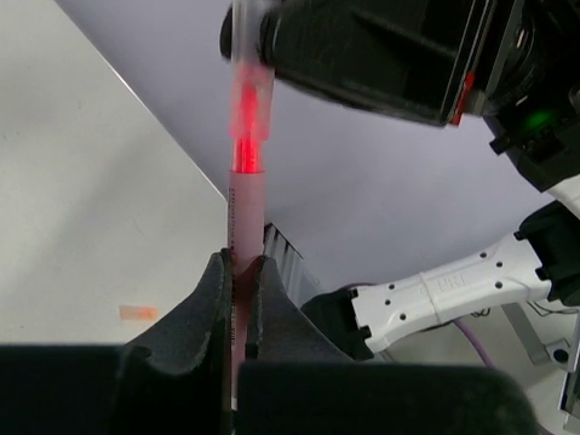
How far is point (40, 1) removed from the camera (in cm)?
58.6

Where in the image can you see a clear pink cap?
(252,97)

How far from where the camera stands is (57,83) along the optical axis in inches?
21.10

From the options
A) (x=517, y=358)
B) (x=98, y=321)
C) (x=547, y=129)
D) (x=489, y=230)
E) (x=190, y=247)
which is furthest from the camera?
(x=517, y=358)

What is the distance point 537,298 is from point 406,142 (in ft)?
1.060

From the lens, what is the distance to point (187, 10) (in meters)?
0.660

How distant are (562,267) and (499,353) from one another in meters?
0.491

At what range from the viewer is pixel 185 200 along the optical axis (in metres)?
0.648

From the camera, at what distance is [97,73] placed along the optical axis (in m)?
0.615

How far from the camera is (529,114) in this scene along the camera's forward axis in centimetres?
27.1

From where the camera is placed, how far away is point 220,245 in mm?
669

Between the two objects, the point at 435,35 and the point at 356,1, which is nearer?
the point at 356,1

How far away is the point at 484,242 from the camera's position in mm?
808

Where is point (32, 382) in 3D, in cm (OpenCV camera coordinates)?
(-1.8, 1.2, 3.2)

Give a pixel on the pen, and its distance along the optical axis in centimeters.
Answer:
(243, 207), 13.8 centimeters

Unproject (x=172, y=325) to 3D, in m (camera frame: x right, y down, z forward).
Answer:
(-0.022, 0.020, 0.089)

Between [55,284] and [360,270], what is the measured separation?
0.565 metres

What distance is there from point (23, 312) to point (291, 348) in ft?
1.187

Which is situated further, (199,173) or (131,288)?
(199,173)
